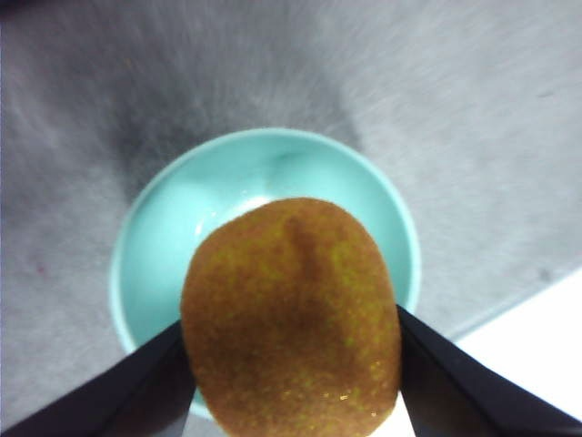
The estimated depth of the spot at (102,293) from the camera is 207 mm.
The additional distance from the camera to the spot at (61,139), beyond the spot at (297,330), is 108 mm.
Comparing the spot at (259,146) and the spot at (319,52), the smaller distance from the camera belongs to the spot at (259,146).
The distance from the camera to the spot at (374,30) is 210 mm.
